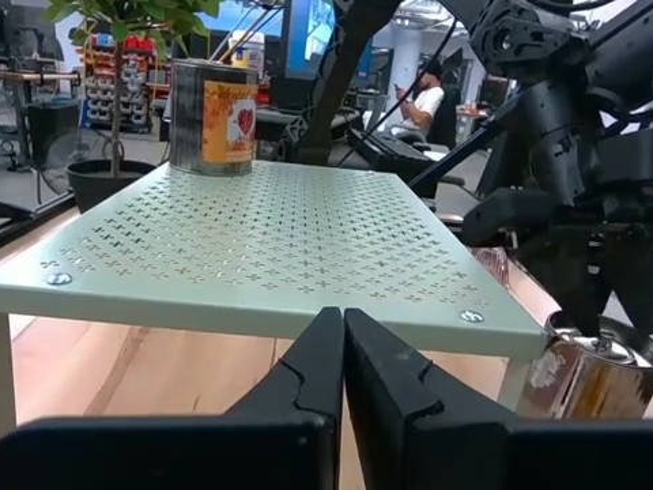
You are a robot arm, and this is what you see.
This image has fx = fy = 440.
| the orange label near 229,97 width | 2 inches. |
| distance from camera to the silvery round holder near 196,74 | 14 inches. |
